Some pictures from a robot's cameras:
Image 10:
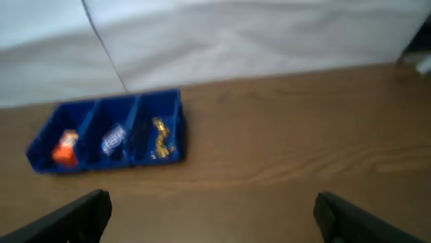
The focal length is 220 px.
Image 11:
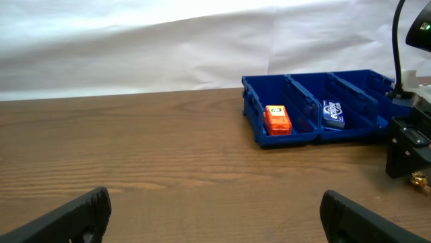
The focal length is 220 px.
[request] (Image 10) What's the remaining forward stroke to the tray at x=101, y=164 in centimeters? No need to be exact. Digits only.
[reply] 27
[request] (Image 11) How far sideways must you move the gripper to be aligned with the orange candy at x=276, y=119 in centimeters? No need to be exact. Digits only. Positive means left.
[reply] -10
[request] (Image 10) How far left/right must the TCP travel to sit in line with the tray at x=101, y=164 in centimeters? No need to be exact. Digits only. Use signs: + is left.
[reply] 23
